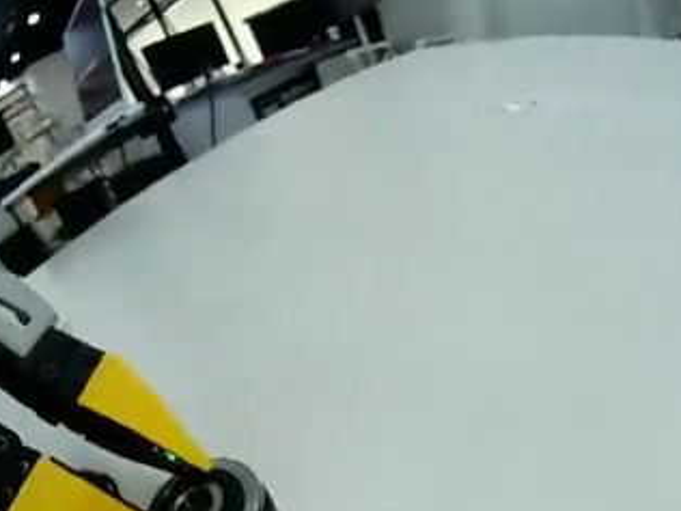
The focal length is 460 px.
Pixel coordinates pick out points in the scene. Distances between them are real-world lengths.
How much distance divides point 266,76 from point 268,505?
206.9 cm

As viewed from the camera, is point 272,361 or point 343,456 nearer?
point 343,456

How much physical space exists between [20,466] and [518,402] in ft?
0.517

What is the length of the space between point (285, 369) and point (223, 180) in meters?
0.355

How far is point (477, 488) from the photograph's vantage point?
0.120m

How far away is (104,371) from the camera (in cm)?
12.4

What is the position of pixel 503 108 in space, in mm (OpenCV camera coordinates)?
(170, -153, 433)

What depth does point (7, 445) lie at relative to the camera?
9.4cm

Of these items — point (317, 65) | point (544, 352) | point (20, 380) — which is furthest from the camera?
point (317, 65)

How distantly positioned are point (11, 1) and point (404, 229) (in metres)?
4.170

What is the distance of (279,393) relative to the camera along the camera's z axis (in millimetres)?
180

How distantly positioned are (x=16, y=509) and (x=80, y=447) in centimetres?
10.9

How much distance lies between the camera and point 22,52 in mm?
3505

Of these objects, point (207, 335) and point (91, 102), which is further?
point (91, 102)

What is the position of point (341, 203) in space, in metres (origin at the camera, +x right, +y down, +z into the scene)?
(0.001, -0.038, 0.332)

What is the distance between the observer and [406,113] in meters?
0.508

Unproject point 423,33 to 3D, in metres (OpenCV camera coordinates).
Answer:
(0.461, -1.153, 2.148)

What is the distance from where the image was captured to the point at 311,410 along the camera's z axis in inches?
6.59

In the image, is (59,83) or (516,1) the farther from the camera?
(59,83)

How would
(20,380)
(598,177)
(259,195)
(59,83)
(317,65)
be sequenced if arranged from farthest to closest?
(59,83)
(317,65)
(259,195)
(598,177)
(20,380)

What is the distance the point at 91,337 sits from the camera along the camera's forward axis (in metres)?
0.277

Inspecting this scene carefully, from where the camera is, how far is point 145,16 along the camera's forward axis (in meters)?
3.877

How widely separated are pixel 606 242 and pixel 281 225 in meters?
0.220
